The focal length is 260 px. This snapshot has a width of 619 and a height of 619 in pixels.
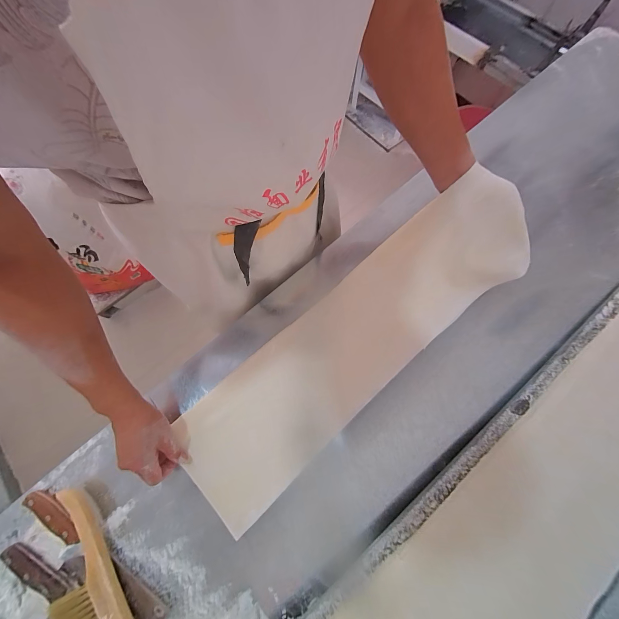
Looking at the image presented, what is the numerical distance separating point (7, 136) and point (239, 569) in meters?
0.60

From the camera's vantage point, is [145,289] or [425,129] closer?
[425,129]

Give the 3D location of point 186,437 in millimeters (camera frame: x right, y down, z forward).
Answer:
(-222, 230, 476)

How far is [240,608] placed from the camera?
41.6cm

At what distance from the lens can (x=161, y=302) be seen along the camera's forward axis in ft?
4.96

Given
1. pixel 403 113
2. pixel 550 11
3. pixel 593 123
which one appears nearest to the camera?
pixel 403 113

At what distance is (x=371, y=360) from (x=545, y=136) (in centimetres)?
75.5

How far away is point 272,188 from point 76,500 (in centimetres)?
58.4

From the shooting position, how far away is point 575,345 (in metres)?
0.52

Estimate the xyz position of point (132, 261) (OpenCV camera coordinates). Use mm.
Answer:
(-829, -226, 1237)

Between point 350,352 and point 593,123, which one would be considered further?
point 593,123

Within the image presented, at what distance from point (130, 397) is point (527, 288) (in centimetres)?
77.2

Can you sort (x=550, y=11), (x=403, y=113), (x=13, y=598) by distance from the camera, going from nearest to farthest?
1. (x=403, y=113)
2. (x=13, y=598)
3. (x=550, y=11)

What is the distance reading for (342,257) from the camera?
1.940ft

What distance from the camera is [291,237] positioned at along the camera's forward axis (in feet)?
1.60

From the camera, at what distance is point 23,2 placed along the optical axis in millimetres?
128

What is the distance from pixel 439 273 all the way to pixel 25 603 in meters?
0.91

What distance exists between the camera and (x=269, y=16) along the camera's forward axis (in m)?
0.14

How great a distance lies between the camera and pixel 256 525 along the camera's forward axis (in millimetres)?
448

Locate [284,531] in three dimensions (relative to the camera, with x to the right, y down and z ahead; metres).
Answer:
(-0.042, 0.371, 0.444)

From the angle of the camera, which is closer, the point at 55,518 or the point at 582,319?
the point at 55,518

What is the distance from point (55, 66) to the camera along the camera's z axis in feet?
0.50

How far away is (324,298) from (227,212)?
0.31 metres
